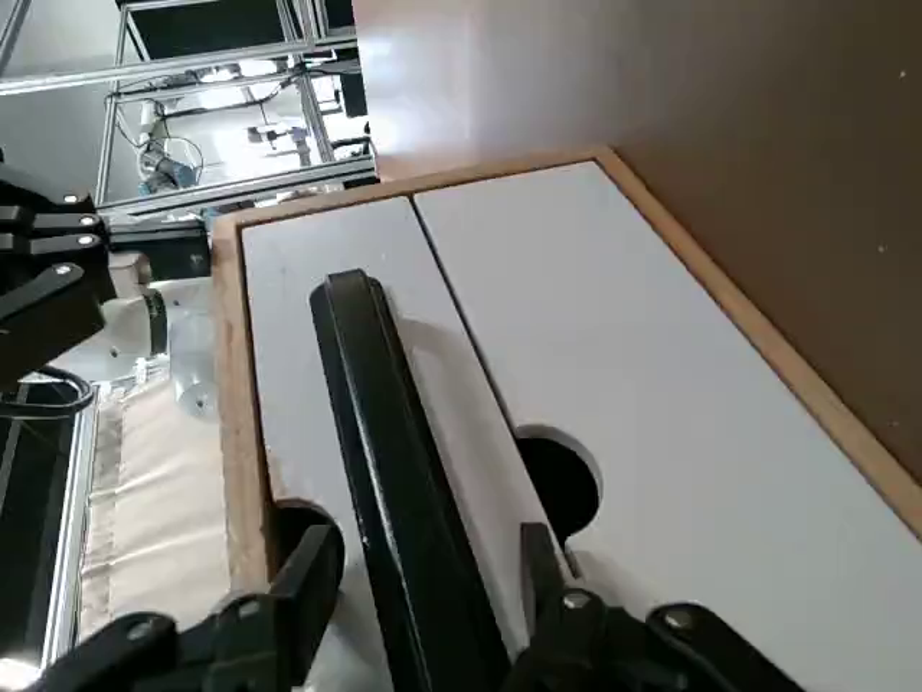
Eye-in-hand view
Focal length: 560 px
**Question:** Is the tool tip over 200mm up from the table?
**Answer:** no

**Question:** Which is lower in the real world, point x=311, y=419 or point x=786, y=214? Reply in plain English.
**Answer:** Point x=786, y=214 is lower.

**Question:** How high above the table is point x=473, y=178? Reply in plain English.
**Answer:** It's 79mm up.

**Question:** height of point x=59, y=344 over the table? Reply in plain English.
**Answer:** It's 266mm up.

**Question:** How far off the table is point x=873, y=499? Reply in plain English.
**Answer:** Its height is 17mm.

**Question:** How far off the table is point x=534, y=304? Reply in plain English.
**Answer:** Its height is 84mm.

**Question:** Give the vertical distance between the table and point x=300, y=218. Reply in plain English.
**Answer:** It's 167mm up.

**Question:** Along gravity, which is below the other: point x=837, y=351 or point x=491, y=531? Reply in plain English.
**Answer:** It's point x=837, y=351.

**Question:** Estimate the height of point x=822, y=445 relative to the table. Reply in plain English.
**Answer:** It's 19mm up.

